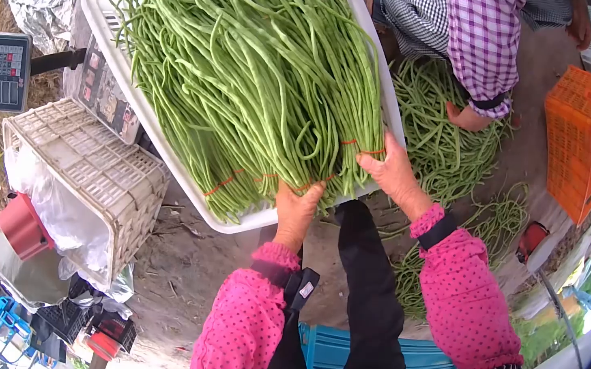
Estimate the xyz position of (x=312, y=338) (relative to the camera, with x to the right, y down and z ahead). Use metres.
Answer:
(0.074, 0.516, 0.723)

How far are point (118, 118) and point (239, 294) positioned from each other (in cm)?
63.3

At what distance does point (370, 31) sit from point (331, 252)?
0.834 metres

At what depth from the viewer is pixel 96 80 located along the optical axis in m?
0.542

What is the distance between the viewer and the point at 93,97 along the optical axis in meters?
0.569

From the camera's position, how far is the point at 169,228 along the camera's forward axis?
3.137ft

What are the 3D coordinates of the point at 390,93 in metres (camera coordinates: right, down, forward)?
(0.156, -0.141, 0.363)

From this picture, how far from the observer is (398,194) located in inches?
13.06

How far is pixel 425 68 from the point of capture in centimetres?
54.3

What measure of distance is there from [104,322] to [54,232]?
1799 mm

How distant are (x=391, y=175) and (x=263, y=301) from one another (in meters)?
0.247

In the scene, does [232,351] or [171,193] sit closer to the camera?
[232,351]

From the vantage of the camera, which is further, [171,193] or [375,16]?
[171,193]

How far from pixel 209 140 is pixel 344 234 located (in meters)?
0.416

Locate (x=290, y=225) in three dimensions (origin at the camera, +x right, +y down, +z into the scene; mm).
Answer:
(-7, 61, 370)

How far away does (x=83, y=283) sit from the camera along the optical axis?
119.6cm

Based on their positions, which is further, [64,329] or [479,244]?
[64,329]

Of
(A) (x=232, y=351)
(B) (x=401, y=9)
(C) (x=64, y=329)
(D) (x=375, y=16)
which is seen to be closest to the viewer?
(A) (x=232, y=351)

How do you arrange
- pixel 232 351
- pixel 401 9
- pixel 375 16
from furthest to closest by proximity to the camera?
pixel 375 16 > pixel 401 9 > pixel 232 351

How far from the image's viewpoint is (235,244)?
977 millimetres

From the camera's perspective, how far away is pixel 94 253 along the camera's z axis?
574 mm

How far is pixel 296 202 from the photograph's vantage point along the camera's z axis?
0.389 m

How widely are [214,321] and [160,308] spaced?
56.88 inches
